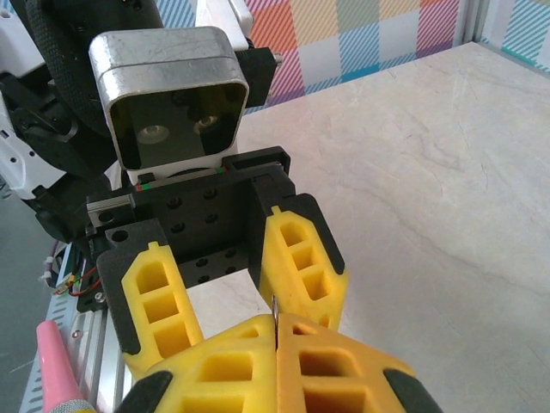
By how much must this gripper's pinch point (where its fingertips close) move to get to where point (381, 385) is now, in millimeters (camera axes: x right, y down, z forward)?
(18, -4, -35)

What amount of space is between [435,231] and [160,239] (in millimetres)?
365

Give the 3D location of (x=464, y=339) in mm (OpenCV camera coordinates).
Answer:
(183, 125, 317)

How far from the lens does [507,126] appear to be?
1.637 ft

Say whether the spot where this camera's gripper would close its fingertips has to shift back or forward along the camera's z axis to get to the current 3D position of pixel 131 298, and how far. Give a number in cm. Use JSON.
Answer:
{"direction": "forward", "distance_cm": 2.3}

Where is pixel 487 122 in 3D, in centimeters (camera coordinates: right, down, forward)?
(33.3, -13.1, 51.4)

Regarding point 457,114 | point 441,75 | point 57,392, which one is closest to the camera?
point 57,392

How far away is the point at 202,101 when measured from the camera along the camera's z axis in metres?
0.103

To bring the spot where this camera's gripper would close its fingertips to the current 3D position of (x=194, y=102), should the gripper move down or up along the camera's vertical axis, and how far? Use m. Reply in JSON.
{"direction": "up", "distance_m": 0.067}

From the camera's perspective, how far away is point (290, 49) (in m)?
0.676

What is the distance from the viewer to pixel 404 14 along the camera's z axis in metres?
0.680

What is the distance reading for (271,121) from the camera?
0.647 meters

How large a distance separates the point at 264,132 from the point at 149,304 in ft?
1.777

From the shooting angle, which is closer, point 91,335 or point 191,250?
point 191,250

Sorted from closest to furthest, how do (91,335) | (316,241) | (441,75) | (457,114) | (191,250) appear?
(316,241) < (191,250) < (91,335) < (457,114) < (441,75)

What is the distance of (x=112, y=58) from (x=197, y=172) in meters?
0.077

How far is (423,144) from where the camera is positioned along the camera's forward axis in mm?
513

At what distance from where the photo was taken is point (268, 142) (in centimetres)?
60.2

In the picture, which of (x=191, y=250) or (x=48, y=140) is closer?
(x=191, y=250)

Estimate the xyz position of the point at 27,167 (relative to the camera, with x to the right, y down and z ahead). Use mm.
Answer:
(-261, -43, 358)

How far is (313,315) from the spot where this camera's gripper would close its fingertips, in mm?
38

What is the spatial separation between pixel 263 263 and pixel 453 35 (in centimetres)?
81.3

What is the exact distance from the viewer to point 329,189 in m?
0.490

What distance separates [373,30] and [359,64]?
0.071 metres

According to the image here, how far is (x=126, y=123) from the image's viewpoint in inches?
3.96

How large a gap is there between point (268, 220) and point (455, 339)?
0.276 meters

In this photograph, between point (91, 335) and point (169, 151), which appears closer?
point (169, 151)
